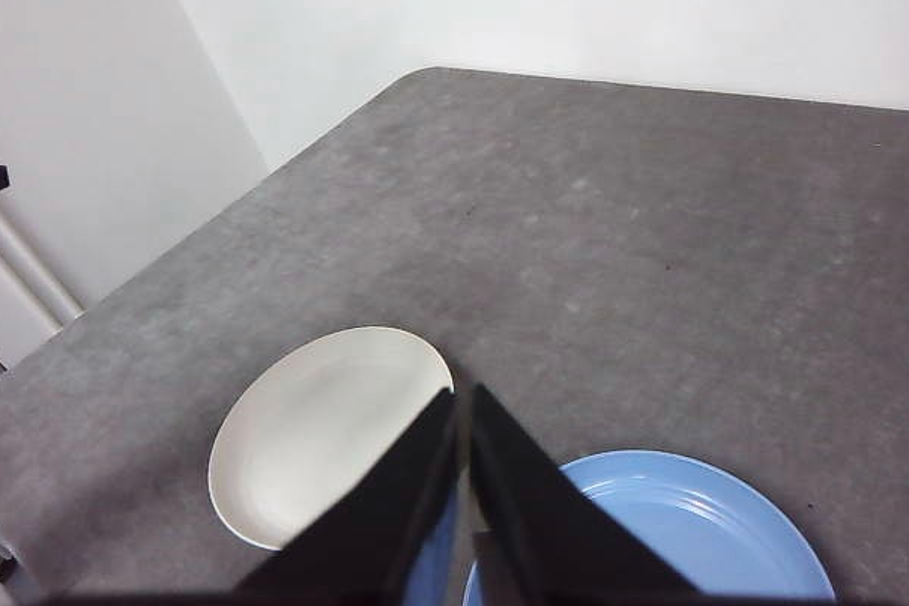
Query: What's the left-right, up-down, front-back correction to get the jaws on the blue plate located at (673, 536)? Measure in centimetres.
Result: 12.9 to the right, 24.0 down, 21.5 forward
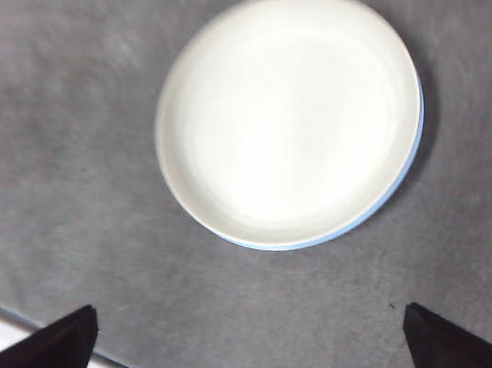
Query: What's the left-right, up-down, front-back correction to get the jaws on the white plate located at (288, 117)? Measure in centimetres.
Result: 3.1 to the right, 2.4 up, 24.4 forward
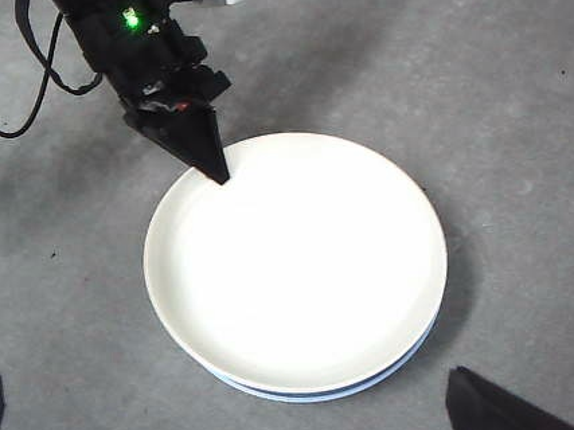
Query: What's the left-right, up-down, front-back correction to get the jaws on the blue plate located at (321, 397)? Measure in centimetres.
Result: 6.3 to the right, 16.4 down, 22.7 forward
